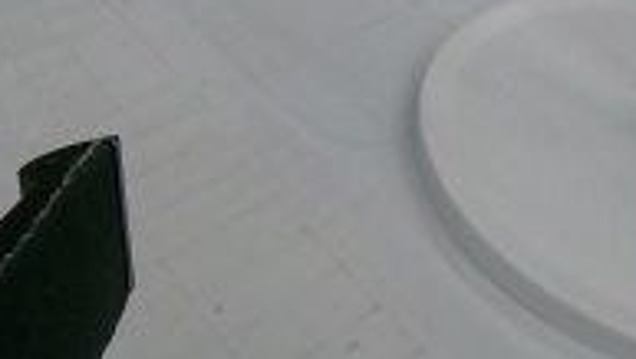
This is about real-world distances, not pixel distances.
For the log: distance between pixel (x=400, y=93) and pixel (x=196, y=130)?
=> about 87mm
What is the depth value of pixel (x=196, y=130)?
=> about 285mm
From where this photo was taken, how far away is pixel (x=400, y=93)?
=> about 304mm
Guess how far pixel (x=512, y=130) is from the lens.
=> about 273mm
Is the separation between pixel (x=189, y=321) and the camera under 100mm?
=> nope
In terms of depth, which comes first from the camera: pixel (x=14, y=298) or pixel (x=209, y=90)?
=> pixel (x=14, y=298)
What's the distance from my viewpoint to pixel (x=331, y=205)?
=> about 259mm
